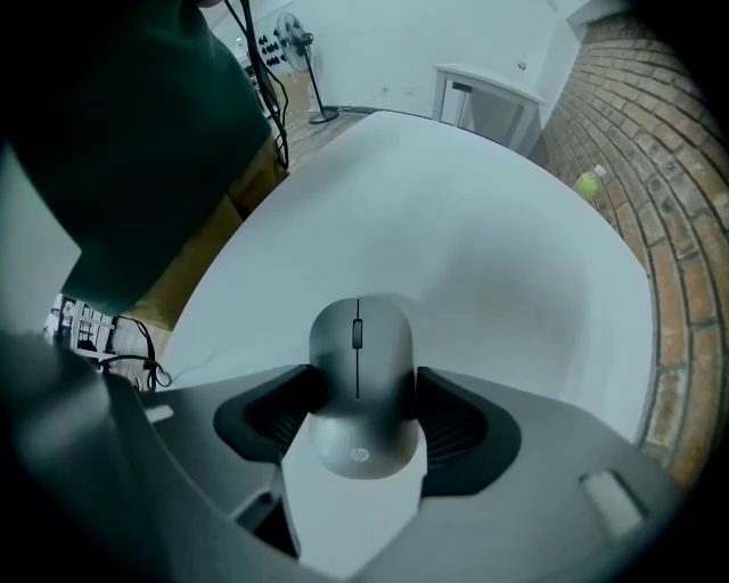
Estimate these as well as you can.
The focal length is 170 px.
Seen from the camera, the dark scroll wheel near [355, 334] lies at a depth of nine centimetres.
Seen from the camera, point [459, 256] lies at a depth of twelve centimetres.
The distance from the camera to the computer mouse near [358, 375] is eight centimetres.
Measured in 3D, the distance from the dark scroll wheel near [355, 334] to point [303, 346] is five centimetres.
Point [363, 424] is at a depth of seven centimetres.
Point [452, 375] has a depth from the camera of seven centimetres.
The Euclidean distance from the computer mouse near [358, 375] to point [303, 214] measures fourteen centimetres.
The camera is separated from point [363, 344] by nine centimetres.
